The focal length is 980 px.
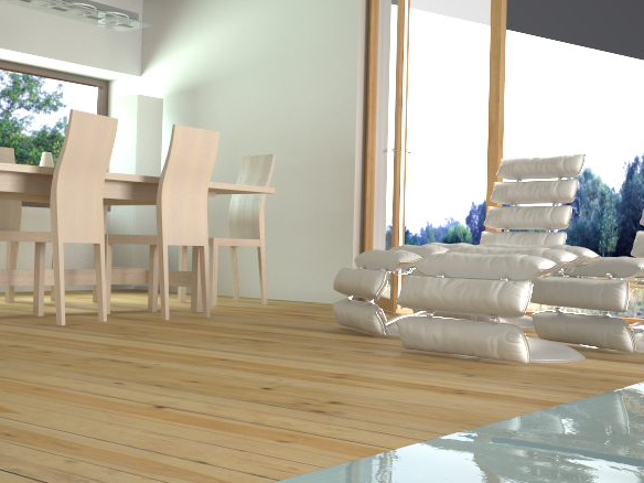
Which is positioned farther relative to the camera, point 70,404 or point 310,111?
point 310,111

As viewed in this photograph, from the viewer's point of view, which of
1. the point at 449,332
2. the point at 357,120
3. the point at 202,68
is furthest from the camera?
the point at 202,68

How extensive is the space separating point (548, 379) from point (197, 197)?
2608 mm

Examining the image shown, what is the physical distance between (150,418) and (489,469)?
2.62 feet

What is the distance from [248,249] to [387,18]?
2058mm

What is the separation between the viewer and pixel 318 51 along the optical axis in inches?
277

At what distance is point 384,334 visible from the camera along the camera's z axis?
4406 mm

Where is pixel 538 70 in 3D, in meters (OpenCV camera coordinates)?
(1.35, -1.07, 6.22)

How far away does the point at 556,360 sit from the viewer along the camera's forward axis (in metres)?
3.71

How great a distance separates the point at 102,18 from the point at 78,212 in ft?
5.28

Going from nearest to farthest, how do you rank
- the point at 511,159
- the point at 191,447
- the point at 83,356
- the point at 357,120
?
the point at 191,447 < the point at 83,356 < the point at 511,159 < the point at 357,120

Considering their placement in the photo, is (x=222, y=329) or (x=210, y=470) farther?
(x=222, y=329)

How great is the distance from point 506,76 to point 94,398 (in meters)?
4.49

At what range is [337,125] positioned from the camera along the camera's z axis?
6.92 m

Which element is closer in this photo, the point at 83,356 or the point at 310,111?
the point at 83,356

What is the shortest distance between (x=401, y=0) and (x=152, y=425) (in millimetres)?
4368

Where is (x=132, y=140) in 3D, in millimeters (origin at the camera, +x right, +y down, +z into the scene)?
(-1478, -789, 7546)

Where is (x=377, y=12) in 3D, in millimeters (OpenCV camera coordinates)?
(378, -1566, 6707)

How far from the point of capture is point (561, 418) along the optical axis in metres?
2.46

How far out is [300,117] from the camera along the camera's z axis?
23.3 ft

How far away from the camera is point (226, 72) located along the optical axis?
755 cm

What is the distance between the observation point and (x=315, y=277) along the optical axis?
276 inches

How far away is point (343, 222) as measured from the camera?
688 cm
